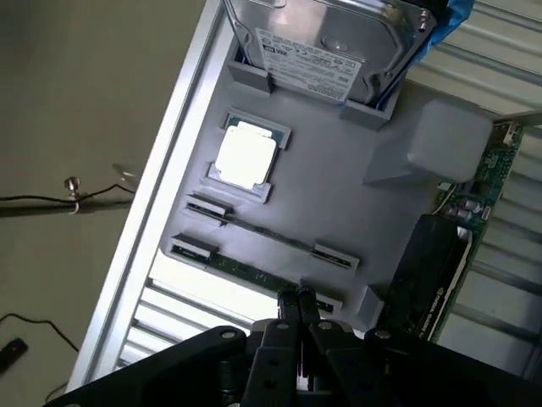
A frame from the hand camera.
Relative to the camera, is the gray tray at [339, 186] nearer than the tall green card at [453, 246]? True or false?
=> False
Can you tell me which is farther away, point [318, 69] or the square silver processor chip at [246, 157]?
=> square silver processor chip at [246, 157]
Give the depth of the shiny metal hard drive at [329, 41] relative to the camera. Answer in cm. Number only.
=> 16.6
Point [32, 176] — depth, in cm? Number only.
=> 120.0
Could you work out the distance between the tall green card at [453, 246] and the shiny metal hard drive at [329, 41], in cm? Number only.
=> 13.6
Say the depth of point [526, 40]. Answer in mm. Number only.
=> 269
